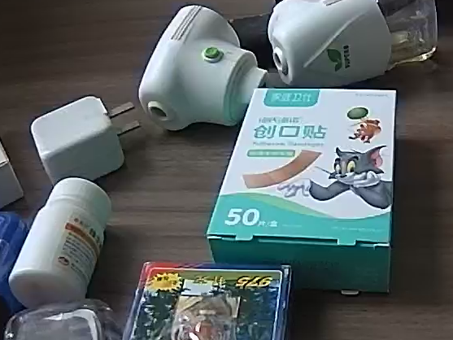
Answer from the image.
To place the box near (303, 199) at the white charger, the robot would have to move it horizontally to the left in the image.
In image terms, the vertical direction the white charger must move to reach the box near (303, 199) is down.
